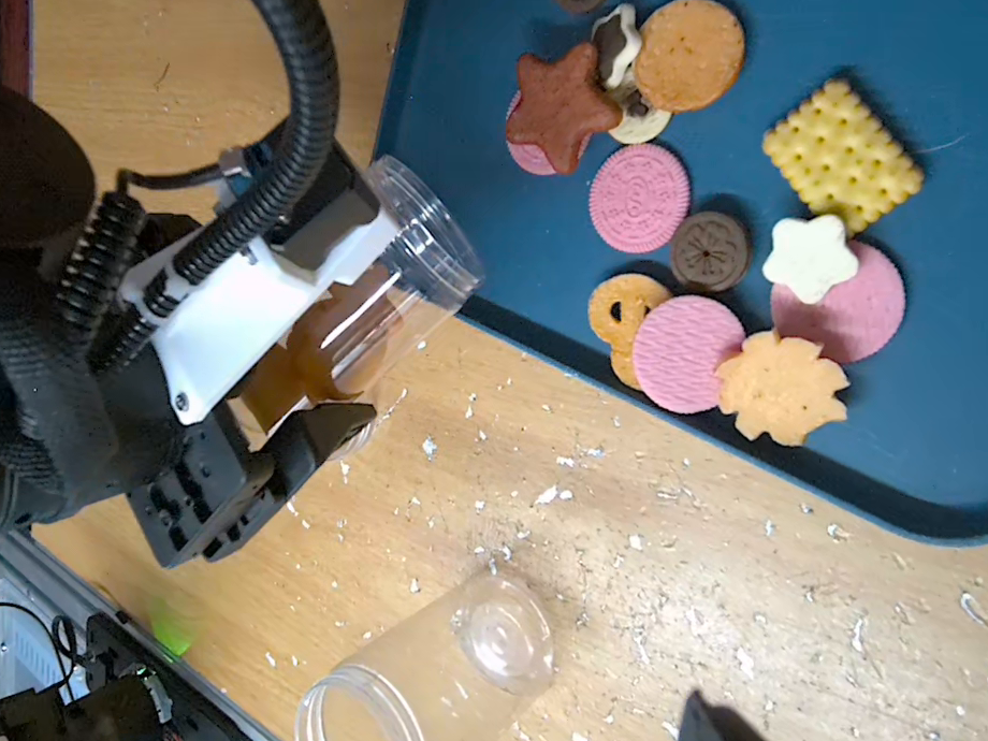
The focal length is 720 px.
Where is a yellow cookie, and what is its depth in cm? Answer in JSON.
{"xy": [831, 147], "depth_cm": 25.8}
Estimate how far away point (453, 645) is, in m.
0.32
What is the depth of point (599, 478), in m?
0.34
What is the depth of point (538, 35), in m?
0.33
